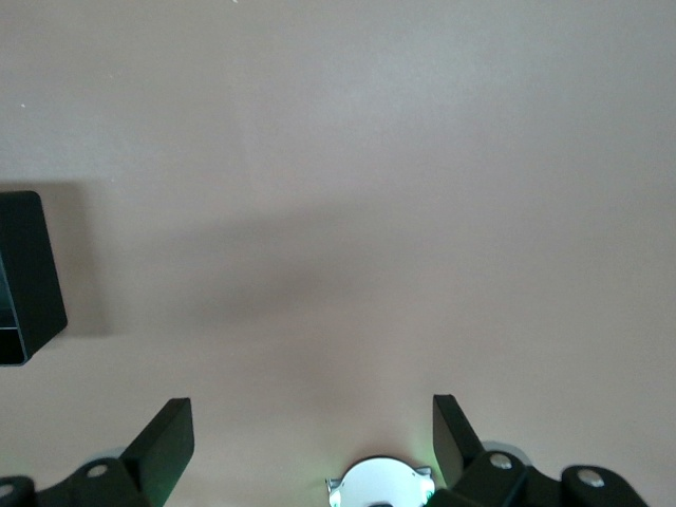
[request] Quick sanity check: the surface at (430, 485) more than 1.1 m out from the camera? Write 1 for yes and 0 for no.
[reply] 0
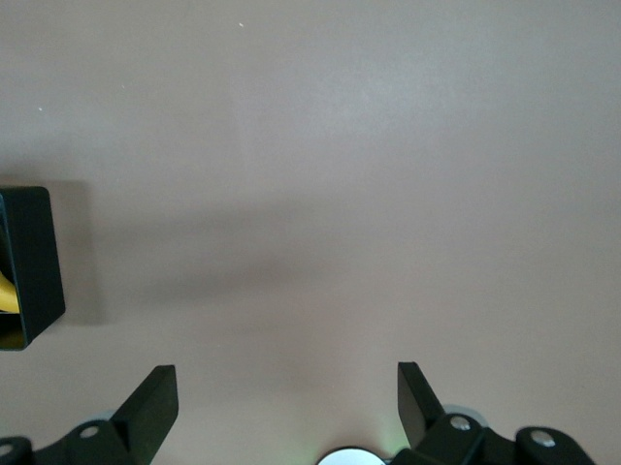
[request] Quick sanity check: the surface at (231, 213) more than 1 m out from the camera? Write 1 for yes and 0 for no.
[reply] 0
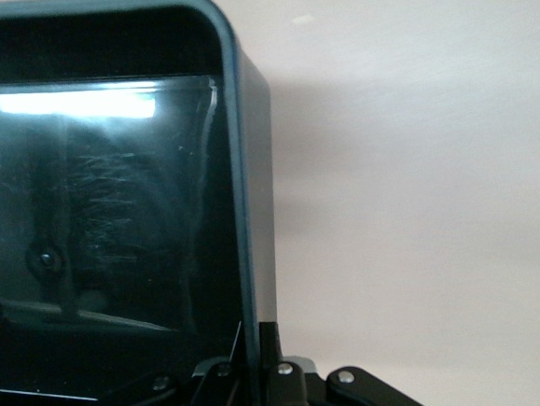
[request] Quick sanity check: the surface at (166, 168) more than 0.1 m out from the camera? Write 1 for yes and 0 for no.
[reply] 1
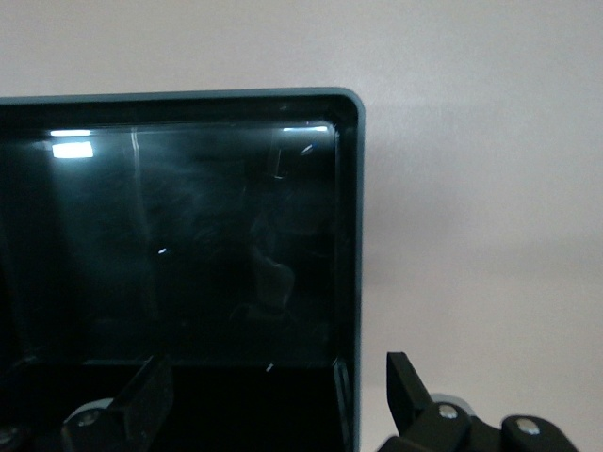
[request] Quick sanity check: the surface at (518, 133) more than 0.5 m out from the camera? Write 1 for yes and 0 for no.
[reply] 0
